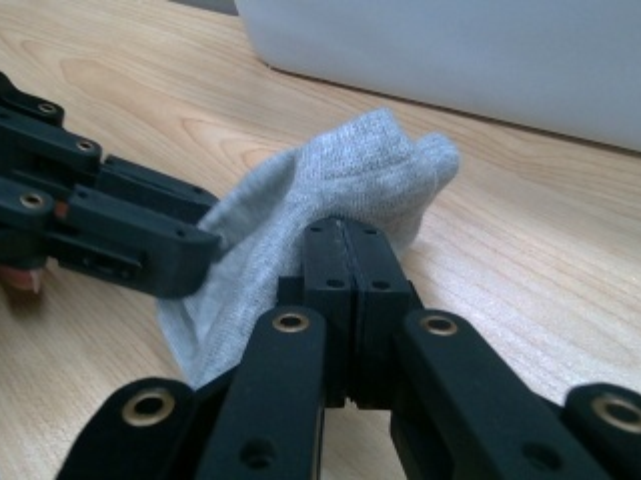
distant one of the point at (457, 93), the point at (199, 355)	the point at (457, 93)
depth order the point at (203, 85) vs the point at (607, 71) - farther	the point at (203, 85)
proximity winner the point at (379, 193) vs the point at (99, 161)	the point at (379, 193)
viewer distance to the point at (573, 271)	14 centimeters
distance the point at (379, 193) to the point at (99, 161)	9 centimeters
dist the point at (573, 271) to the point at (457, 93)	8 centimeters
